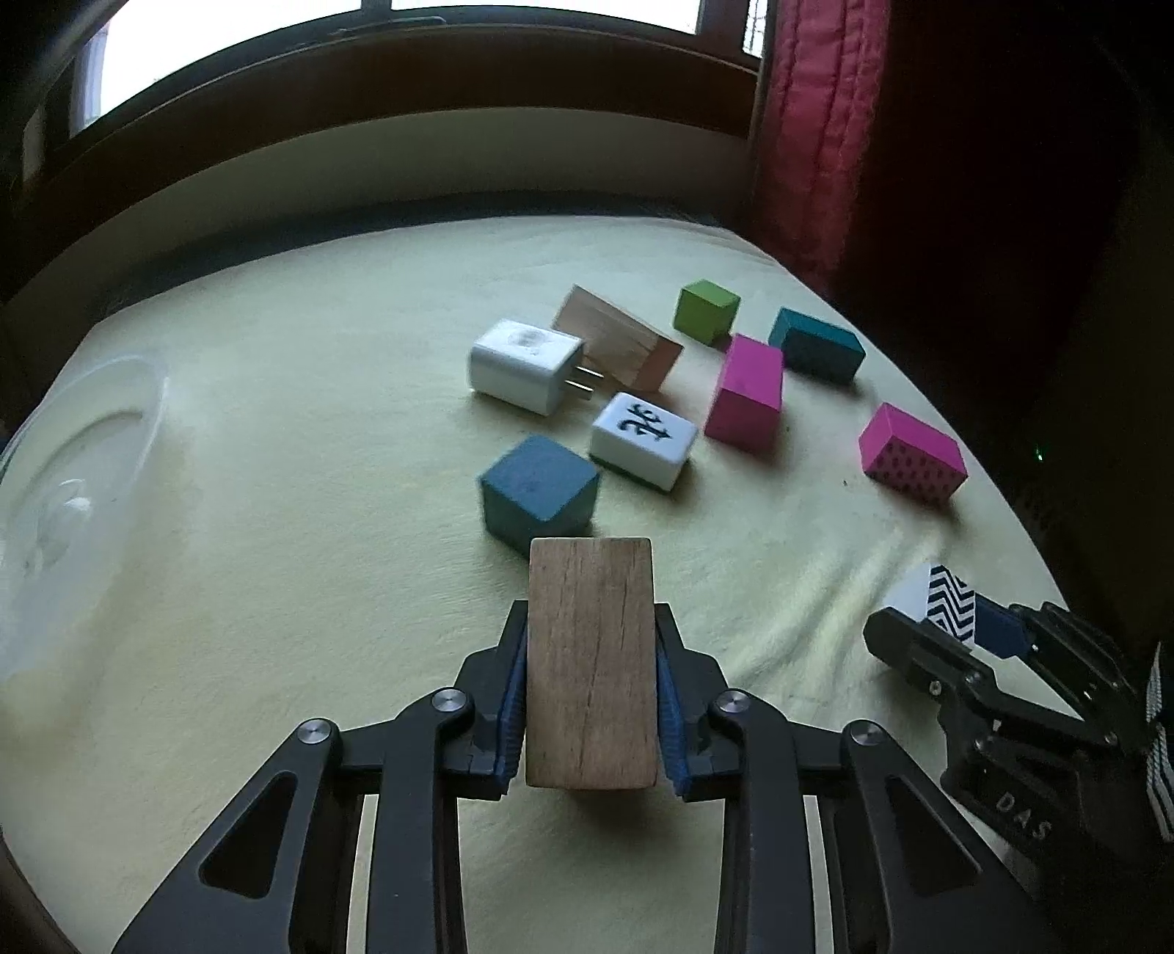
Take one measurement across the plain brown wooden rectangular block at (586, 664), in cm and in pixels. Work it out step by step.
Real size ≈ 2.8 cm
Opposite edges: (527, 664), (656, 664)
Apparent size = 656 − 527 = 129 px
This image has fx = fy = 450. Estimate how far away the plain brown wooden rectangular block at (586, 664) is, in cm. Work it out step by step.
Depth = focal length × real size / apparent size = 450 × 2.8 / 129 = 9.8 cm
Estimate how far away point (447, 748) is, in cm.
6.9
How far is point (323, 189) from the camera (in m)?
0.359
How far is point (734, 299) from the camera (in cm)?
25.6
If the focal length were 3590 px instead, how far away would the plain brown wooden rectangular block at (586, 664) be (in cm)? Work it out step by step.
Depth = focal length × real size / apparent size = 3590 × 2.8 / 129 = 77.9 cm
